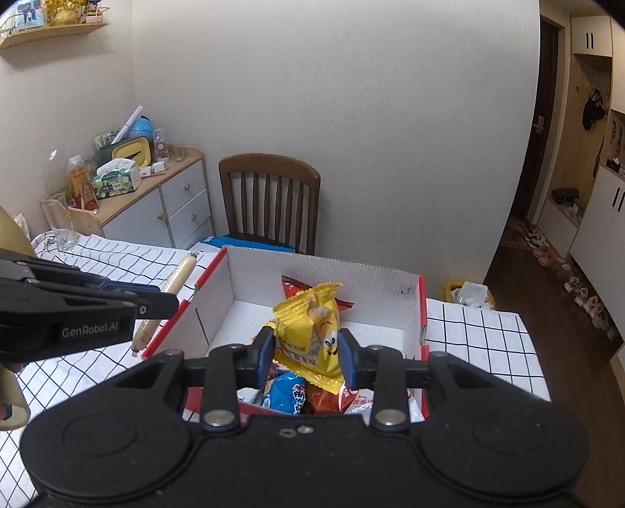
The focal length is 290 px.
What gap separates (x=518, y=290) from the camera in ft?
5.218

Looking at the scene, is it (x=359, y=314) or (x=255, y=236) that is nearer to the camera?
(x=359, y=314)

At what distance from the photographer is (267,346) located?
0.113 metres

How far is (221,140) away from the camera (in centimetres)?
104.6

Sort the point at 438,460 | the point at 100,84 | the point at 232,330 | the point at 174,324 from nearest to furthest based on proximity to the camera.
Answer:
1. the point at 438,460
2. the point at 174,324
3. the point at 232,330
4. the point at 100,84

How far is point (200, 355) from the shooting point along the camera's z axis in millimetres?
362

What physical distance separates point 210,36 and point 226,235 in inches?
33.51

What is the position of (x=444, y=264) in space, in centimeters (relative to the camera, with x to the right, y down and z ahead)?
(59.7, -1.1, 116.2)

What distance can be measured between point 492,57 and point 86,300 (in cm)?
114.4

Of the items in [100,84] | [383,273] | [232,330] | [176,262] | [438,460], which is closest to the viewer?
[438,460]

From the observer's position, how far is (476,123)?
0.794 metres

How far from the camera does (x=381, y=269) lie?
36.4 centimetres

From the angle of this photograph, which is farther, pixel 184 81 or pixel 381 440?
pixel 184 81

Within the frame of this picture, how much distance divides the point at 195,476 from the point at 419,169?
108.5 cm

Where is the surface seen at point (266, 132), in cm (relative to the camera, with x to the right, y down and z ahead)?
(-14.8, -50.0, 99.5)

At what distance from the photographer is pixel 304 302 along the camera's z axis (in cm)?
14.3

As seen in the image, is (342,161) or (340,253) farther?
(340,253)

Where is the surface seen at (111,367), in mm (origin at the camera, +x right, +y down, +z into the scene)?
(-288, 149, 341)

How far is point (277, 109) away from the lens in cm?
93.6

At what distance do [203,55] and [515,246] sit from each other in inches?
99.90

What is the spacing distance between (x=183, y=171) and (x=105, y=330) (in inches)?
40.59

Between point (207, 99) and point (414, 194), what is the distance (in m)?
0.876

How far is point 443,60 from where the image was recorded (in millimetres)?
696
